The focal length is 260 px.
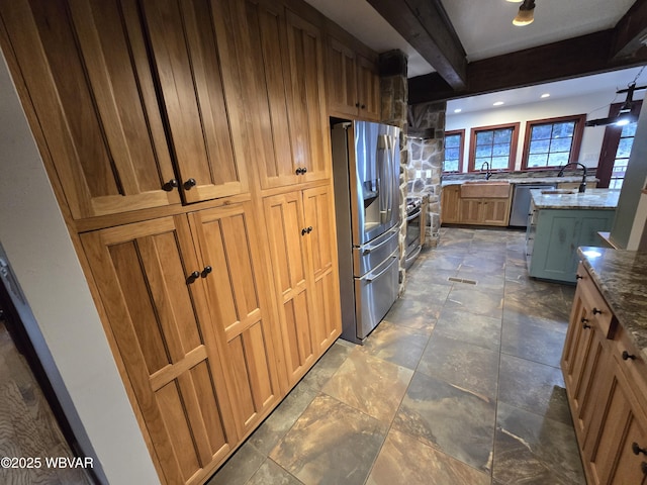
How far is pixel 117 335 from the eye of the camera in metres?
0.85

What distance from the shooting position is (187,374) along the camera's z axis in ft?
3.53

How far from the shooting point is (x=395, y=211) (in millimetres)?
2377

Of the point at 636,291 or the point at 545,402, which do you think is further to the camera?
the point at 545,402

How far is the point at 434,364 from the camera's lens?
1903mm

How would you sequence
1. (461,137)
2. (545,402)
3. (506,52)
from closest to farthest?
(545,402) < (506,52) < (461,137)

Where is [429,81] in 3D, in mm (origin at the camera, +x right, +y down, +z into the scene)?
(1251, -1910, 3090)

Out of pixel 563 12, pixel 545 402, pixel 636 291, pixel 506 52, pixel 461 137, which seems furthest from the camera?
pixel 461 137

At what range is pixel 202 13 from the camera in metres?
0.99

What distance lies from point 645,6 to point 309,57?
2.25m

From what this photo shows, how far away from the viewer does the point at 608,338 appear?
103 centimetres

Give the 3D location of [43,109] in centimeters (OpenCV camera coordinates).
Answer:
(-72, -34, 67)

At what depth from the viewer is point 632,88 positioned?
3.06 m

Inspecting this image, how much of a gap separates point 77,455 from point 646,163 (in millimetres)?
3024

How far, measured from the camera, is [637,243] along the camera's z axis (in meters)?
1.55

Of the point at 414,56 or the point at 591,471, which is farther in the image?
the point at 414,56

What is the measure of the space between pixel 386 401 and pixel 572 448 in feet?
3.00

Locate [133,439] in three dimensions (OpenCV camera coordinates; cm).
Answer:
(-63, 65, 86)

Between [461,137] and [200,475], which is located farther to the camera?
[461,137]

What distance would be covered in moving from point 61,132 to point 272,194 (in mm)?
801

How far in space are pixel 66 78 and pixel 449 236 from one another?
5.18 metres

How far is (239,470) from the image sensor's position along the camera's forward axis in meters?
1.32

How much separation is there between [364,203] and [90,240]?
1.58 meters
